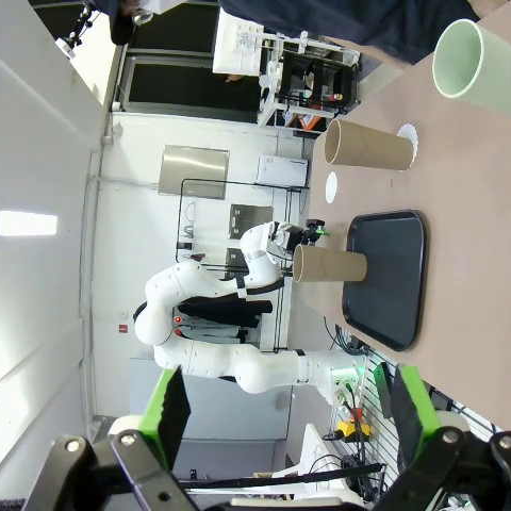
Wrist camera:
If the cup stays put, which way does the tall tapered tan-brown matte tumbler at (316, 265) go to reach it, right or left?
right
If the tall tapered tan-brown matte tumbler were pushed to the cup, would it move closer to the viewer or farther from the viewer?
closer
Quick one: the tall tapered tan-brown matte tumbler narrower than 1.7 inches?
nope
Down or up in the picture: which way must the tall tapered tan-brown matte tumbler go to end up at the cup?
up
